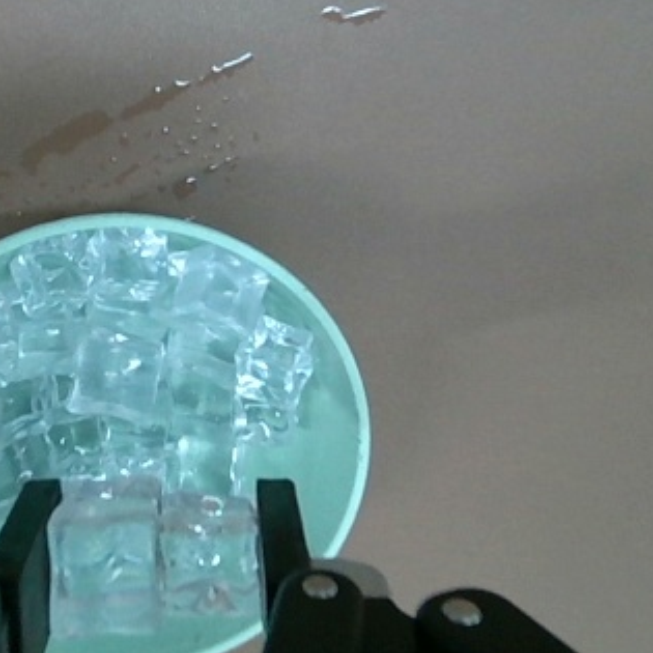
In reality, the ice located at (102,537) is 1.9 centimeters wide.
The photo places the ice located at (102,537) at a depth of 14.4 centimeters.
